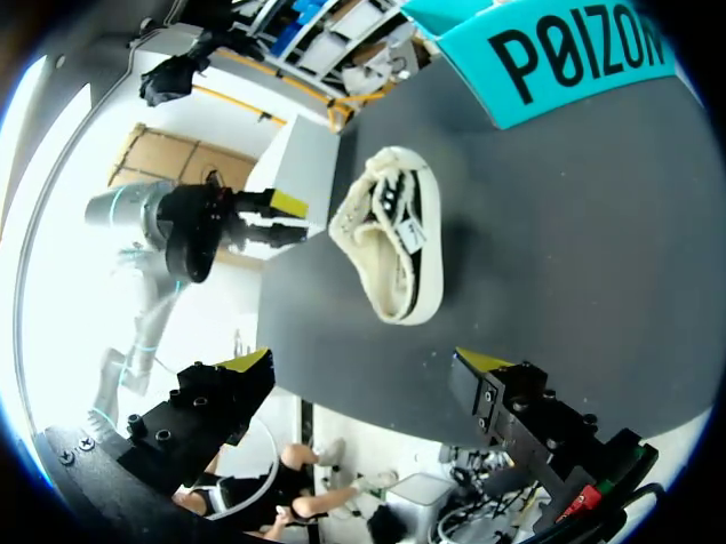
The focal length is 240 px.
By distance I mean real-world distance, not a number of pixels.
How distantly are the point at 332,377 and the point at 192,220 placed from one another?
32.6 cm

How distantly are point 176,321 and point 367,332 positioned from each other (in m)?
1.392

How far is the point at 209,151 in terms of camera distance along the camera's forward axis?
4.325 feet

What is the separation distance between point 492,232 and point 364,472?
5.181 feet

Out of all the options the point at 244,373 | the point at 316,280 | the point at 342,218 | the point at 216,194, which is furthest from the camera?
the point at 316,280

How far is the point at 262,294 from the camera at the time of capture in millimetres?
744

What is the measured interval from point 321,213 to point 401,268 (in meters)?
0.295

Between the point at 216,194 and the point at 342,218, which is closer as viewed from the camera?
the point at 216,194

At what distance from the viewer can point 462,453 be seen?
26.19 inches

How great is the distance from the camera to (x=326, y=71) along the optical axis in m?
1.731

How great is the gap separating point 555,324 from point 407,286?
158 millimetres

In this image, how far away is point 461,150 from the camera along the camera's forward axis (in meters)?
0.288

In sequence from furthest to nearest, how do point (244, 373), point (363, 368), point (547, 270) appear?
point (363, 368) → point (547, 270) → point (244, 373)

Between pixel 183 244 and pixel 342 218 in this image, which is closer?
pixel 183 244

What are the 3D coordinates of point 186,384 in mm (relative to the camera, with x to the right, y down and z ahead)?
(-62, 40, 62)

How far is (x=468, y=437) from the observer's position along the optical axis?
197mm

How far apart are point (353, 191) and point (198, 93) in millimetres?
2208

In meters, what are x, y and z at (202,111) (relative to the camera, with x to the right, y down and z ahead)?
(-1.338, -1.332, 1.350)

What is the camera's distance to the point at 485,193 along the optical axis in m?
0.252

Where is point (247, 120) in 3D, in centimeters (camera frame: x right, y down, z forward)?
(-99.9, -130.3, 161.8)

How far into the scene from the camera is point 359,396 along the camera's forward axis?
33.1 cm

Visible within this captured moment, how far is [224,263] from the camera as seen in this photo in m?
1.366
